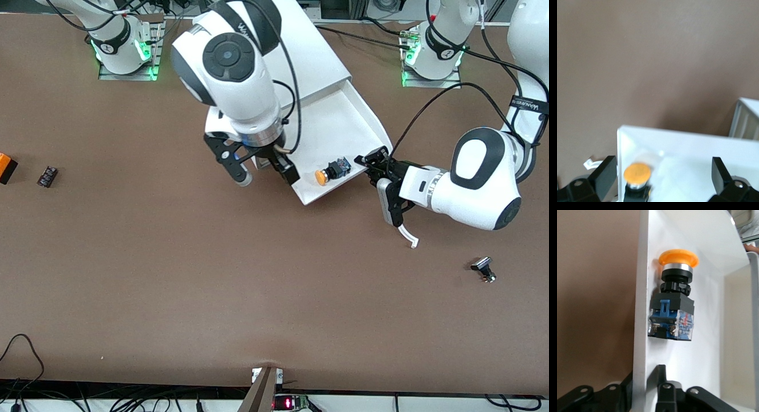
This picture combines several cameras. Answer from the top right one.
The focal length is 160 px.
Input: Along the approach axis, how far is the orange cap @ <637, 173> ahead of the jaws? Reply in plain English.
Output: The along-axis distance from the fingertips to the orange cap @ <637, 173> works out to 9.1cm.
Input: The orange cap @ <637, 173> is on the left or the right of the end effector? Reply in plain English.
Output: From the hand's current position, the orange cap @ <637, 173> is to the left.
